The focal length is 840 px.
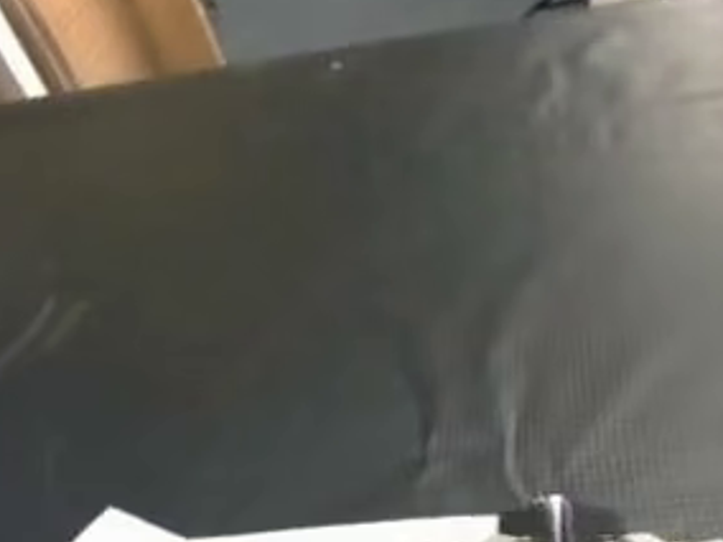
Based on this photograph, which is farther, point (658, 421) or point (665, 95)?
point (665, 95)

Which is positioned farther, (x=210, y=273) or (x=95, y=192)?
(x=95, y=192)

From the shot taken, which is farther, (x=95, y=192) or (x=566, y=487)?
(x=95, y=192)

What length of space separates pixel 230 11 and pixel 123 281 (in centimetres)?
336.9

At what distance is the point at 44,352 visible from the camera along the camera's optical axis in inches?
15.33

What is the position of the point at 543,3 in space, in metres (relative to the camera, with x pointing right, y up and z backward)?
(0.599, 0.875, -2.737)

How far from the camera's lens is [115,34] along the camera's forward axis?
7.932 feet

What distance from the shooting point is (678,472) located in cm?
23.6

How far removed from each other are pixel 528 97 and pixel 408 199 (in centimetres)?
10.1

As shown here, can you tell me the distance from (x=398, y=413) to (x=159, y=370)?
0.112m

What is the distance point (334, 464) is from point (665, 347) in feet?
0.393

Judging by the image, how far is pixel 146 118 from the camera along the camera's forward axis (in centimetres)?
56.6

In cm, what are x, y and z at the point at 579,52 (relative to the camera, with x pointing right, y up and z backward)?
(12.5, 12.5, -47.3)

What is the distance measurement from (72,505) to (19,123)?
383 millimetres

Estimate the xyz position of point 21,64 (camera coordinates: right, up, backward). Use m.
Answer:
(-0.476, 0.292, -1.323)

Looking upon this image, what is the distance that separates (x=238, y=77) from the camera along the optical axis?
580 millimetres

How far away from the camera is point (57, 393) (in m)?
0.363

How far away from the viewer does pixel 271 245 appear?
0.405 m

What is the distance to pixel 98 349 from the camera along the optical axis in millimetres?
379

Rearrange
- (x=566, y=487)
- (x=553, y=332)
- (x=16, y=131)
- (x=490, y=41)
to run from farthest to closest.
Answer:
(x=16, y=131) → (x=490, y=41) → (x=553, y=332) → (x=566, y=487)

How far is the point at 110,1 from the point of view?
241.3 centimetres

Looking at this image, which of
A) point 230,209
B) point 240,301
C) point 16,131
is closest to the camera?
point 240,301
